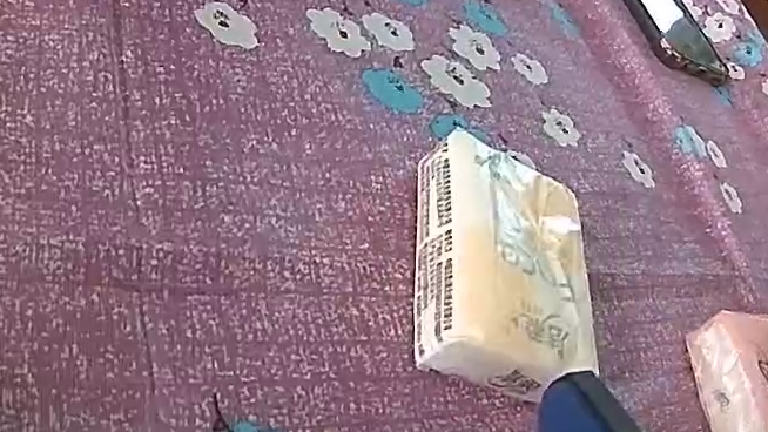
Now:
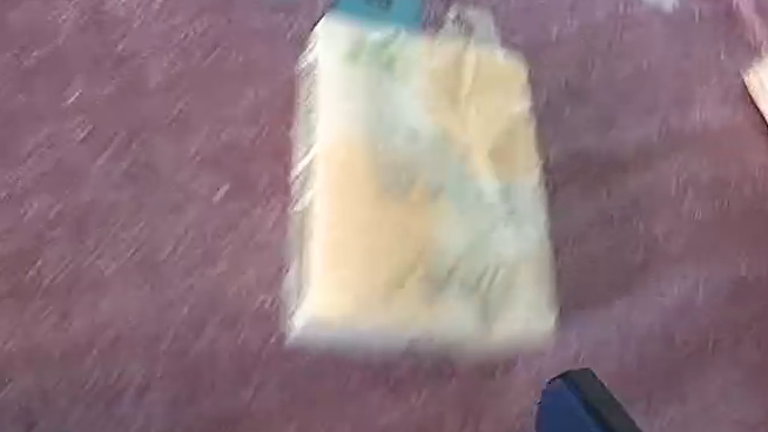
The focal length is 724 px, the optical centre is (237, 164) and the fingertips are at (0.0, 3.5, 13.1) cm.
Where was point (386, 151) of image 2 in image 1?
[501, 233]
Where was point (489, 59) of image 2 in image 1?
[554, 189]
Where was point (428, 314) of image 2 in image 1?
[529, 351]
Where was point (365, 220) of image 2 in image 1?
[490, 277]
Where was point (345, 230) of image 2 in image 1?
[478, 282]
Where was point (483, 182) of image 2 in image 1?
[555, 271]
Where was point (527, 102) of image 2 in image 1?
[577, 225]
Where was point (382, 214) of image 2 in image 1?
[499, 276]
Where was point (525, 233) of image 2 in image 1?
[581, 311]
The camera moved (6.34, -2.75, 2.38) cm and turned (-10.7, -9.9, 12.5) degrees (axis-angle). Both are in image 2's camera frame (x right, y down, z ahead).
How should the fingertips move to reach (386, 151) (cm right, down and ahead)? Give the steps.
Same point in image 1: (501, 233)
Lens distortion: small
Corrected for the turn = (501, 233) rotated by (10.7, 9.9, -12.5) degrees = (650, 19)
Parallax in x = 650 - 386 = 264 px
Pixels from centre = 650 - 237 = 413 px
Depth = (focal length * move right - pixels from centre * move ahead) / parallax = (724 * 6.34 - 413 * 2.38) / 264 = (4590.16 - 982.94) / 264 = 3607.22 / 264 = 13.7 cm
Right of the camera = (x - centre x) * depth / focal length = (386 - 237) * 13.7 / 724 = 2.8 cm
Down from the camera = (y - centre y) * depth / focal length = (151 - 164) * 13.7 / 724 = -0.2 cm
From the fingertips = (right, down, depth) - fingertips = (2.8, -0.2, 13.7) - (0.0, 3.5, 13.1) = (2.8, -3.7, 0.6) cm
Would the fingertips close on that exact spot? no
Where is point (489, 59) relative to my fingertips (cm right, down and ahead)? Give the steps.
Same point in image 1: (554, 189)
Lens distortion: too large to triangulate
Depth ≈ 14.7 cm
Right of the camera ≈ 5.4 cm
Down from the camera ≈ -2.3 cm
From the fingertips = (right, down, depth) - fingertips = (5.4, -2.3, 14.7) - (0.0, 3.5, 13.1) = (5.4, -5.8, 1.6) cm
Would the fingertips close on that exact spot? no
